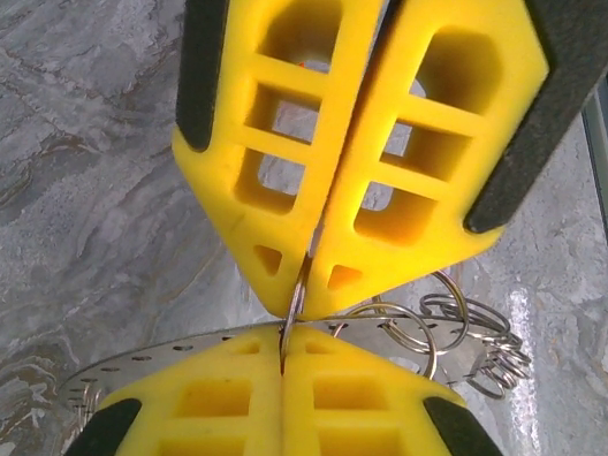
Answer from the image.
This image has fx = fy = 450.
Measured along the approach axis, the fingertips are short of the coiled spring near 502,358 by 9 centimetres.
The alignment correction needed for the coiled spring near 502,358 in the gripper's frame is 11 centimetres to the right and 10 centimetres down.
